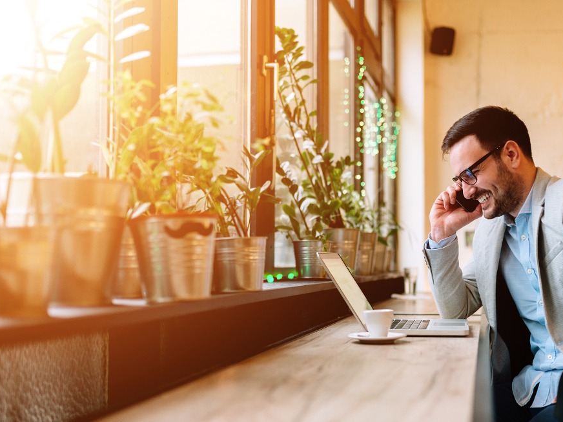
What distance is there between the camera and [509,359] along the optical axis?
2237 mm

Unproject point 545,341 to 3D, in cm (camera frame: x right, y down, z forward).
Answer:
(88, 43, 212)

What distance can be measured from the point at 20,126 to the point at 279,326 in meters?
1.10

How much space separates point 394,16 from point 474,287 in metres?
4.04

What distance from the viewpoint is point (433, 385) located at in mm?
1229

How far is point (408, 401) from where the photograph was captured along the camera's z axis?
3.63 ft

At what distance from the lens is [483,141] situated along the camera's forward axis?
225cm

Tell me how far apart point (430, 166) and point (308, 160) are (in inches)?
150

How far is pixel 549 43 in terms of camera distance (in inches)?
238

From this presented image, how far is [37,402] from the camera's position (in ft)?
3.52

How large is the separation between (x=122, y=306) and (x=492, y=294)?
155cm

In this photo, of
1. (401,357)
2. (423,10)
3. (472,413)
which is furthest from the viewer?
(423,10)

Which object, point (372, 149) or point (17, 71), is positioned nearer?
point (17, 71)

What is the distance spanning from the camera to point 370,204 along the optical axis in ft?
15.6

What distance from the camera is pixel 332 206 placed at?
253 centimetres

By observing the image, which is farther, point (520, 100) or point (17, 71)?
point (520, 100)

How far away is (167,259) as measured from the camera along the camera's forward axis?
1.17 m

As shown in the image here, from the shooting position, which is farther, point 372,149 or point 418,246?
point 418,246

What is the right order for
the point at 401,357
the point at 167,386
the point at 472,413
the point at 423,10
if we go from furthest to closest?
the point at 423,10
the point at 401,357
the point at 167,386
the point at 472,413

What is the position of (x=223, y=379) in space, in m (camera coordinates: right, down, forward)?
(-0.12, 0.34, 1.32)

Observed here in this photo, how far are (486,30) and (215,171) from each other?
16.5 ft

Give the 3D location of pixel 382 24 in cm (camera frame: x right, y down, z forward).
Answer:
(84, -155, 537)

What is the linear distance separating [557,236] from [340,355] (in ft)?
2.68
